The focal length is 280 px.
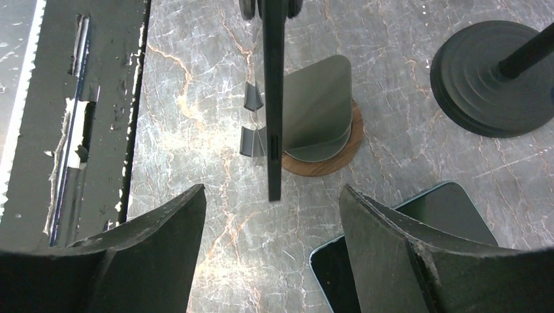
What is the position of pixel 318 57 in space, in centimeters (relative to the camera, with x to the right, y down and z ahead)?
(4.3, -10.1, 28.2)

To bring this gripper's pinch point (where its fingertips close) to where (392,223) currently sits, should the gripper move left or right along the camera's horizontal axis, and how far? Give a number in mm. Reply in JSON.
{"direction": "right", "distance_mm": 39}

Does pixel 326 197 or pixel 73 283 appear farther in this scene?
pixel 326 197

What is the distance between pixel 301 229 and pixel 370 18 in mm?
223

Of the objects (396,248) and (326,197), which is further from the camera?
(326,197)

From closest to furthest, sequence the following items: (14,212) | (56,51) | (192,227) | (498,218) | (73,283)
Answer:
(73,283), (192,227), (498,218), (14,212), (56,51)

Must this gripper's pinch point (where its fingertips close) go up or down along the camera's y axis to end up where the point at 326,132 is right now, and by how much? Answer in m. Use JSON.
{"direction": "up", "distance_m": 0.034}

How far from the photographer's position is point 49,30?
305mm

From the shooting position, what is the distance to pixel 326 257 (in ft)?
0.76

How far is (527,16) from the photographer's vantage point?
0.909 ft

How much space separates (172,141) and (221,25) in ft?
0.44

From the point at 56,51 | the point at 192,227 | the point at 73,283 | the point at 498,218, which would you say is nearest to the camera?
the point at 73,283

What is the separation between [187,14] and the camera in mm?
304

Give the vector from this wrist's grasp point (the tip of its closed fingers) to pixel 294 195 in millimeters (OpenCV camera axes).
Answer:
(18, 17, 104)

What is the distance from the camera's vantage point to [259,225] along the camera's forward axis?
25.0 centimetres

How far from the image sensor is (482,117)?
9.58 inches

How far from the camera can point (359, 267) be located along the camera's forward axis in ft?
0.37

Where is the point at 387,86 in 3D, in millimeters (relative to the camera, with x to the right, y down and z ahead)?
(108, -68, 271)

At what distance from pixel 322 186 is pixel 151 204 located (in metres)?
0.16

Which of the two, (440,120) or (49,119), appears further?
(49,119)

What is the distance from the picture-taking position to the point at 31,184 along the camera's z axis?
268mm

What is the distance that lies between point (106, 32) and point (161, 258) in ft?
1.02

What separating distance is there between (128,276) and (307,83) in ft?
0.62

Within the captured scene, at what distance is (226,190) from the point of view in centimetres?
25.9

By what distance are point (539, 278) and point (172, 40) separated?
1.080 feet

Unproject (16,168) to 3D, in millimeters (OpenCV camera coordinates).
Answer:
(-253, 11, 272)

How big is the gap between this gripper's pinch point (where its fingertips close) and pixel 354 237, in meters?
0.05
